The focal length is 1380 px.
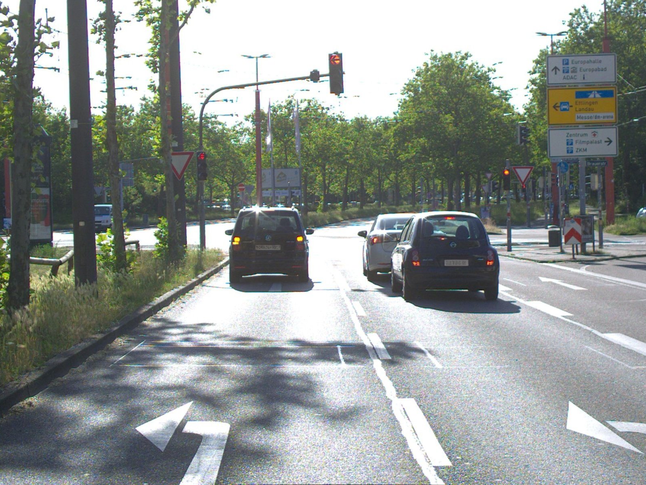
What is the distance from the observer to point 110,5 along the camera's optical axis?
24.7 metres

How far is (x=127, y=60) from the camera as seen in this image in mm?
24658

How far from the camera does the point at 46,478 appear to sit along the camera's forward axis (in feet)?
26.4

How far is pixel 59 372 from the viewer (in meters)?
12.1

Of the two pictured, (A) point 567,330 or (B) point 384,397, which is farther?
(A) point 567,330

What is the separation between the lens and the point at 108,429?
9.86 meters

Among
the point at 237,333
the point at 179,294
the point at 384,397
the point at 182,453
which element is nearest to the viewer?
the point at 182,453

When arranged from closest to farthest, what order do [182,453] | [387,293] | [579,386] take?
1. [182,453]
2. [579,386]
3. [387,293]

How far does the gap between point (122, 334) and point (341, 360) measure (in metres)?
2.88

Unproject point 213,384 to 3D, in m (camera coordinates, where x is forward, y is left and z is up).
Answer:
(12.45, 0.98, -1.27)

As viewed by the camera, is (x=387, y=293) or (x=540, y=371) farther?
(x=387, y=293)

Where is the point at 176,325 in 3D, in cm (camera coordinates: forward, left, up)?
(1878, 199, -112)

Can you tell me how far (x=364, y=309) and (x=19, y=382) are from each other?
11026 millimetres

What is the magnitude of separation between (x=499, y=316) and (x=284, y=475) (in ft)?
41.4

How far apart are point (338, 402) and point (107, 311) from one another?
595cm

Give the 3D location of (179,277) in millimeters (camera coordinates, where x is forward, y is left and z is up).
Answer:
(27204, 2827, -682)

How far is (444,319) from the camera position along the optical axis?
64.9ft

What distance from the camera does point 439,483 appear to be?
8.04 m

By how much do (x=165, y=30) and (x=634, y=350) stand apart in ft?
67.2

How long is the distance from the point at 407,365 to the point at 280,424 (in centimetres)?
409

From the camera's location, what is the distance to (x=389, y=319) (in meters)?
20.0

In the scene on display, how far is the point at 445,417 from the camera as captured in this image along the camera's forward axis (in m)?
10.5

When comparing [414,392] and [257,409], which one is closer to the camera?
[257,409]
